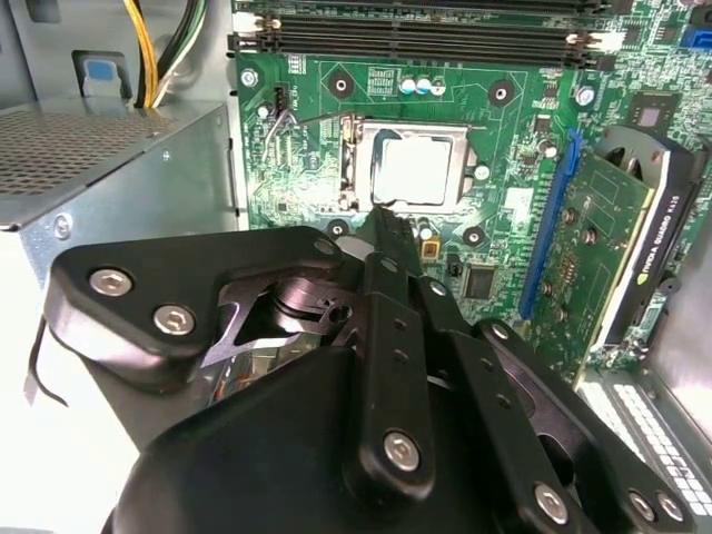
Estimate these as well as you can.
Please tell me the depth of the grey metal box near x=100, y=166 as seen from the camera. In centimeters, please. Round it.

13 centimeters

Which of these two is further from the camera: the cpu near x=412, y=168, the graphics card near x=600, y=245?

The cpu

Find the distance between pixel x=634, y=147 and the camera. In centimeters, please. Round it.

17 centimeters

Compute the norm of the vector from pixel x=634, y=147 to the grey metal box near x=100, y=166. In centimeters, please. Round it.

19 centimeters

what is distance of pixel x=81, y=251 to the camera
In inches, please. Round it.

3 inches

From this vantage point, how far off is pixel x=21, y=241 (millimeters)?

93 millimeters

